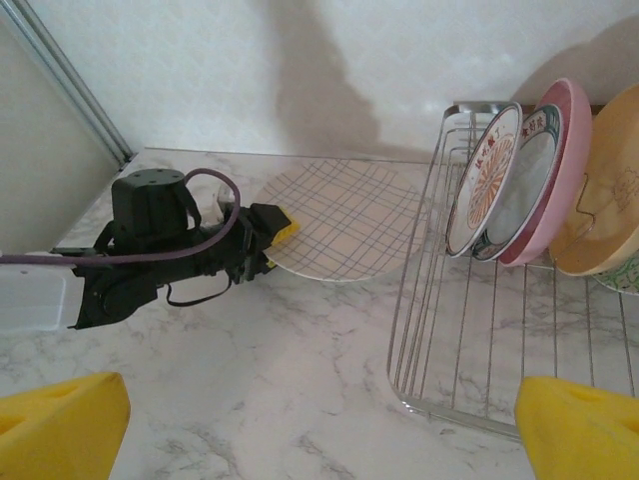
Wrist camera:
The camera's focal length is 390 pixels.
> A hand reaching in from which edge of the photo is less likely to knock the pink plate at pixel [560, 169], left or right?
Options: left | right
left
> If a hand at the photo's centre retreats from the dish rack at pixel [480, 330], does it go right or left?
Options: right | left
left
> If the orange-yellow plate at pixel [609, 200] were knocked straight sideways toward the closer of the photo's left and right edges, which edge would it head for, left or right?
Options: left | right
right
